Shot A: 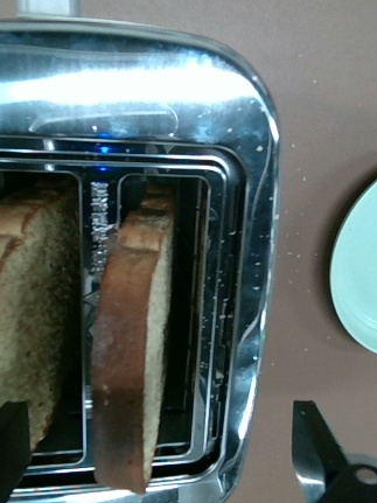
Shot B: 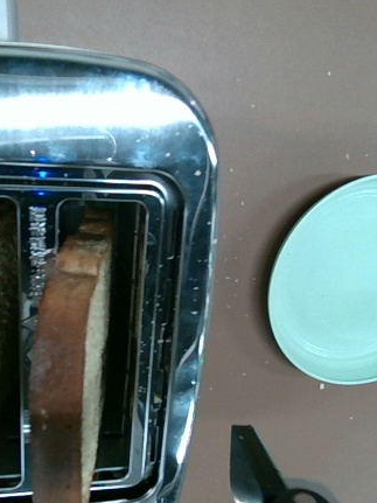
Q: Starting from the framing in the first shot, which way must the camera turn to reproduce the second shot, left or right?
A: right
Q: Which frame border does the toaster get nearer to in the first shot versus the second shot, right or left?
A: right
